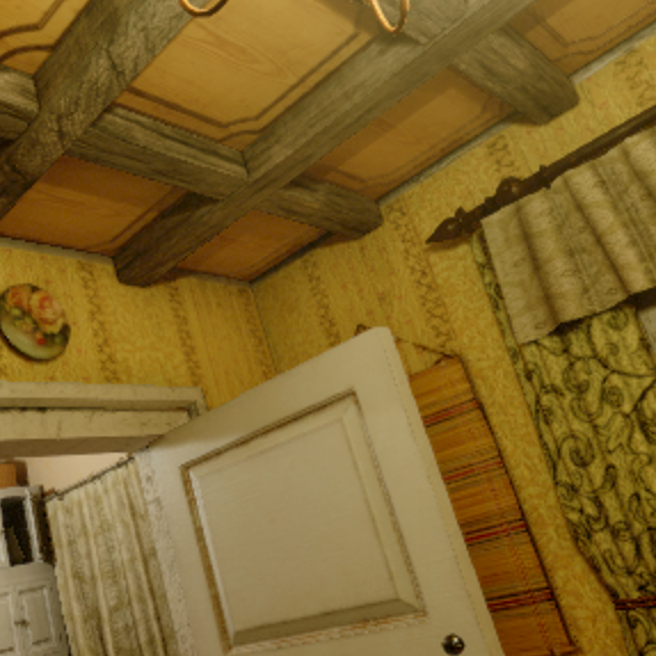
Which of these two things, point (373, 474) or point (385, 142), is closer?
point (373, 474)

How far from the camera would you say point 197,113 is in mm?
2332

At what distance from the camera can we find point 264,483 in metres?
2.46

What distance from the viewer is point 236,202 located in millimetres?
2682

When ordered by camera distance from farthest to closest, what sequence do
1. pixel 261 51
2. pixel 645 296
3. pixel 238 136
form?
pixel 645 296
pixel 238 136
pixel 261 51

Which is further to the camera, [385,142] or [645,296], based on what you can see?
[385,142]

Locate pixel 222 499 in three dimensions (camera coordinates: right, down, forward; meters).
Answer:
(-0.39, 0.62, 2.56)

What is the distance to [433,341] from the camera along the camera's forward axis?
3.12m

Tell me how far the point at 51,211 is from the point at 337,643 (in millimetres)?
1757

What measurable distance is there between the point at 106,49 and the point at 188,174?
2.25 ft

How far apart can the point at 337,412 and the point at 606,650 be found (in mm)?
1273

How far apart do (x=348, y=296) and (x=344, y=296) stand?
0.02m

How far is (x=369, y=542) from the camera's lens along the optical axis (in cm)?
221

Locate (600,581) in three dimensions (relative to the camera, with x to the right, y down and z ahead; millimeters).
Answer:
(900, 879, 2689)

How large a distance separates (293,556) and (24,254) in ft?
4.86

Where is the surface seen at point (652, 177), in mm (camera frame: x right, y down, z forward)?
(977, -461, 2556)

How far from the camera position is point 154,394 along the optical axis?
9.05ft

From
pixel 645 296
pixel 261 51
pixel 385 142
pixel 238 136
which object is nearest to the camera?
pixel 261 51

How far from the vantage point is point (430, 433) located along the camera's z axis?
3.06 metres

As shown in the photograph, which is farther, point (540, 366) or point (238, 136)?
point (540, 366)

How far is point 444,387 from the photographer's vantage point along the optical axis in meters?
3.04

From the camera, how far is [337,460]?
2300mm

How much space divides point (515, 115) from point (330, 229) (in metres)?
0.81
